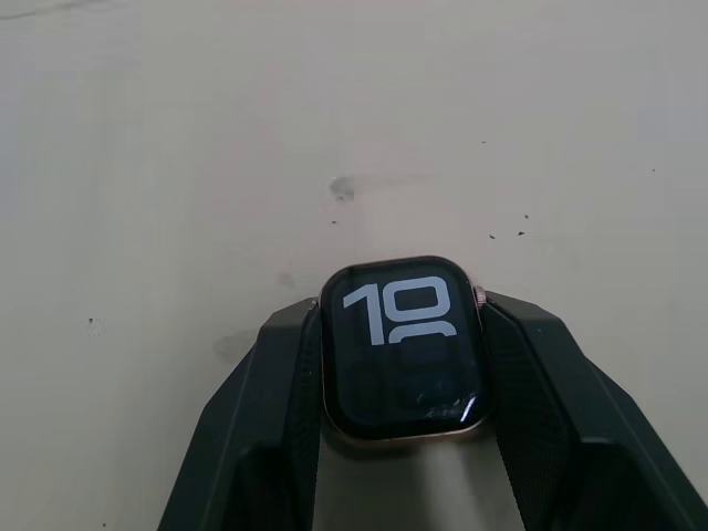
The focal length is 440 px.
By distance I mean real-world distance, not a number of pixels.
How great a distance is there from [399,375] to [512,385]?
0.021 m

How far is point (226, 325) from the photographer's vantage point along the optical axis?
0.356ft

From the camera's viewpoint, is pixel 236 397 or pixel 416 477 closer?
pixel 236 397

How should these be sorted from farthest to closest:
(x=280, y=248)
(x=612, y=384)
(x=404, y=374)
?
(x=280, y=248) > (x=404, y=374) > (x=612, y=384)

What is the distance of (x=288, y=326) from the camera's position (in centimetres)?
8.1

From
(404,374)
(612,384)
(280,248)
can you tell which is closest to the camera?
(612,384)

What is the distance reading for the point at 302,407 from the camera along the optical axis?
6.8 cm

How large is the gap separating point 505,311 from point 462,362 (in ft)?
0.042

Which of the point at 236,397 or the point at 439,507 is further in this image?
the point at 439,507

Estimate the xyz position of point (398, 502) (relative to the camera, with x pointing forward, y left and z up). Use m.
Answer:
(0.089, -0.009, -0.049)

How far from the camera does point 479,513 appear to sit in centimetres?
8.6

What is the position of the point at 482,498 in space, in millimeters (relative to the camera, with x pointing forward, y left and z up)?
(87, -26, -48)

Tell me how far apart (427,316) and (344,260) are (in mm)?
34

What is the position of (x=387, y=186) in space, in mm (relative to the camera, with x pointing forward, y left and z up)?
(127, -10, 22)

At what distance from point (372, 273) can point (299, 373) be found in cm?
3.4

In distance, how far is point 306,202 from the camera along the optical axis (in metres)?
0.126

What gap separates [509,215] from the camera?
11.7 cm

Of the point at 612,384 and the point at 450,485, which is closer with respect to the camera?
the point at 612,384

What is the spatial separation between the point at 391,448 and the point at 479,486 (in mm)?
20

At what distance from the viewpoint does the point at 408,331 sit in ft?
0.292

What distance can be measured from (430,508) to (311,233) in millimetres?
72

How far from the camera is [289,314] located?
8.8cm

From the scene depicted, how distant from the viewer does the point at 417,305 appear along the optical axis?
0.300 ft
